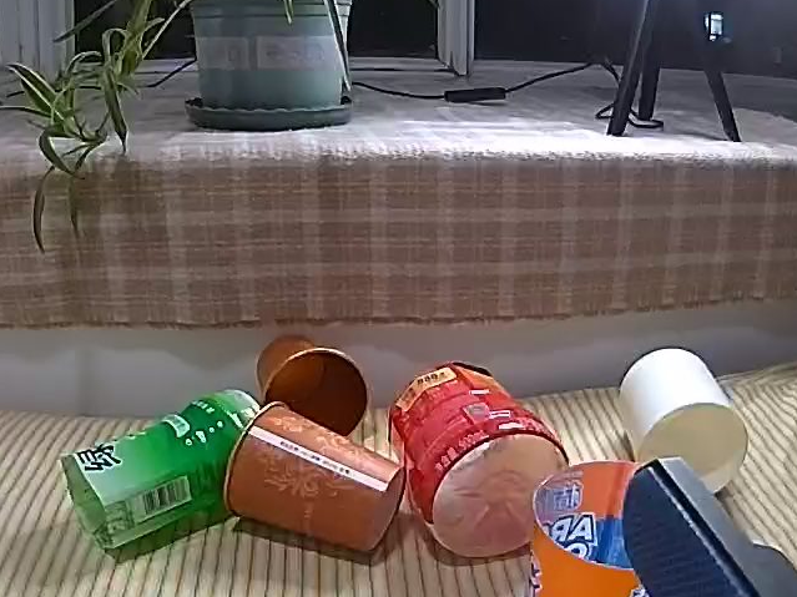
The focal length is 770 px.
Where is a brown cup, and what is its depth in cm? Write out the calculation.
Location: (297, 474)
Edges: (237, 448), (389, 523)
Apparent size = √((389 - 237)² + (523 - 448)²) = 169 px
Actual size ≈ 9.0 cm
Depth = focal length × actual size / apparent size = 770 × 9.0 / 169 = 41.0 cm
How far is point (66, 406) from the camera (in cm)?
57.3
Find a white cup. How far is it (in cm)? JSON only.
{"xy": [679, 411], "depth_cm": 40.3}
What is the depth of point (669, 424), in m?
0.407
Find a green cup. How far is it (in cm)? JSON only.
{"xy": [145, 490], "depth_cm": 38.5}
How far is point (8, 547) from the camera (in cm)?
39.0
